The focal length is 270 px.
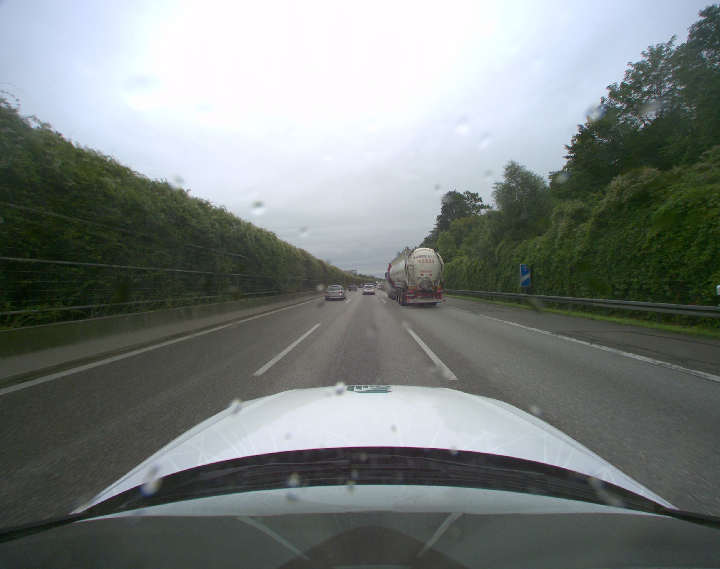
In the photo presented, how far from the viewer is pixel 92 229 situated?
6517 mm

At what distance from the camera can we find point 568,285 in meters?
15.1

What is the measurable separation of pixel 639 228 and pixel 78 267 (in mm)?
18794

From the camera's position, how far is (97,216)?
6684 millimetres

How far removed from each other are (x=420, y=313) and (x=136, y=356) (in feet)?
34.9

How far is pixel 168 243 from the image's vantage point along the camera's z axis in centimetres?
914

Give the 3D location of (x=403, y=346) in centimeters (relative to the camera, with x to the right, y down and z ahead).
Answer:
(92, 151, 653)

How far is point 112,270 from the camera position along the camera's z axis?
6925mm

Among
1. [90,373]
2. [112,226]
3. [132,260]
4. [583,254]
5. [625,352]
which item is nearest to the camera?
[90,373]

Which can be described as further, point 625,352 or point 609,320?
point 609,320

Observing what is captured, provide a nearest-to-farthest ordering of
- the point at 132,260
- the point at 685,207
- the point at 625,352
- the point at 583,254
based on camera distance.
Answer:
the point at 625,352 < the point at 132,260 < the point at 685,207 < the point at 583,254

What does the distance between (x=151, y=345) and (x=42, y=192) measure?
3.92 m

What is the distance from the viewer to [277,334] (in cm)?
836

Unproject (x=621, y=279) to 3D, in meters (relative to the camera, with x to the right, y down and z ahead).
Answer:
(11.53, -0.15, 12.12)

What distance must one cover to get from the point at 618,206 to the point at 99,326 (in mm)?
19331

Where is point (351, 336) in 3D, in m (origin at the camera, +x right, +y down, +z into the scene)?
(-0.39, 1.55, 7.85)

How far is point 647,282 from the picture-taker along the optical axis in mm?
11108

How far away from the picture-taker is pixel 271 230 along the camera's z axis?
19.1 m

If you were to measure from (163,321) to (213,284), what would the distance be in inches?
162

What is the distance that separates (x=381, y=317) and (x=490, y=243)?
16.4 metres

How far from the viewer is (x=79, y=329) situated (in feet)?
18.5

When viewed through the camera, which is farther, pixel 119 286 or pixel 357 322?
pixel 357 322
